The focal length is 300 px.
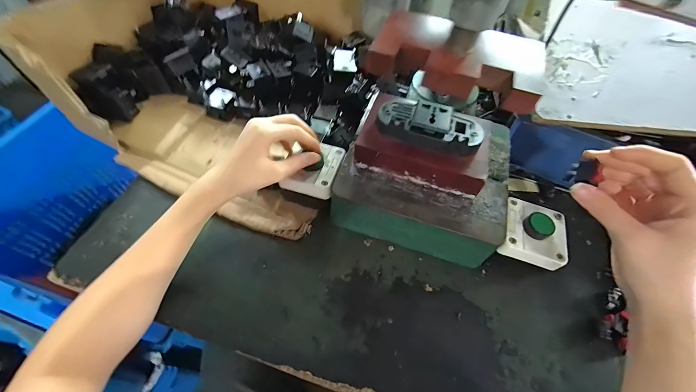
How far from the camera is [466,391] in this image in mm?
292

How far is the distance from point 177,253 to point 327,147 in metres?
0.20

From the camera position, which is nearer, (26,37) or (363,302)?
(363,302)

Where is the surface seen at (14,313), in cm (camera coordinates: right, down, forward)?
(-49.6, 17.6, 44.8)

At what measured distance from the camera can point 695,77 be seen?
300 mm

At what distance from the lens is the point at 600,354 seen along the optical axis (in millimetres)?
311

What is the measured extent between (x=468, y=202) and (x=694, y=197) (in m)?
0.17

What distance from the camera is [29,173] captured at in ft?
2.12

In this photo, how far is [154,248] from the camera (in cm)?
28.8

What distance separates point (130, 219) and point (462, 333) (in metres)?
0.41

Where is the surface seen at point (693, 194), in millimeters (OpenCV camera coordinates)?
(246, -1, 214)

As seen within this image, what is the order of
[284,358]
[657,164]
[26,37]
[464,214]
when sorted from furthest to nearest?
[26,37] → [464,214] → [284,358] → [657,164]

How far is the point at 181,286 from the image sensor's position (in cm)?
31.8

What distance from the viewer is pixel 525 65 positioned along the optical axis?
0.26 metres

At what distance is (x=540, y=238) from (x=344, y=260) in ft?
0.71

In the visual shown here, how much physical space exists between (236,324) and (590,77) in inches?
18.01

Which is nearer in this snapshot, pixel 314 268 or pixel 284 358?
pixel 284 358

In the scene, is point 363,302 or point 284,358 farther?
point 363,302

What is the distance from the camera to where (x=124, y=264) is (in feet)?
0.93

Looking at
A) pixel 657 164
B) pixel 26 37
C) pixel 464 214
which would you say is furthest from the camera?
pixel 26 37

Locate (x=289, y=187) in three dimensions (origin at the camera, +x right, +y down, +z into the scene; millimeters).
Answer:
(-69, -10, 357)

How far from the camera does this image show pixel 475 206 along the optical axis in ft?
1.09

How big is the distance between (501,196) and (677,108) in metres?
0.17
